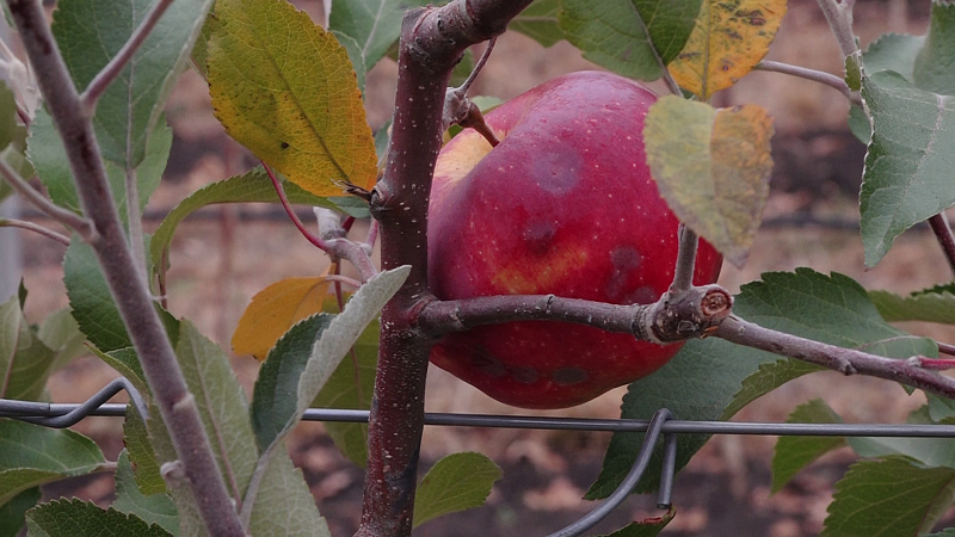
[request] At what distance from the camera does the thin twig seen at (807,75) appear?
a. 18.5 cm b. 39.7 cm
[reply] b.
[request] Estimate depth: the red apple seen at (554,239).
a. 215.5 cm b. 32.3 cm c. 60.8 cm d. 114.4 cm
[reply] b.
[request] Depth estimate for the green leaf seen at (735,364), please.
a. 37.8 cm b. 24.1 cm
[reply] a.
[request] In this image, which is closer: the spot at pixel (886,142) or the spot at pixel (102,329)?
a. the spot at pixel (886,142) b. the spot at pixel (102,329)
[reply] a.
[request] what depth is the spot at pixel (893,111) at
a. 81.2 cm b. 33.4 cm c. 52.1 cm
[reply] b.
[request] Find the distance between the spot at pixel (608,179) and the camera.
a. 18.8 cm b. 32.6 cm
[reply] b.
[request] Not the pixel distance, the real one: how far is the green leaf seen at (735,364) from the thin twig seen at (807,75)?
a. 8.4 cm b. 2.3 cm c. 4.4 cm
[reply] a.
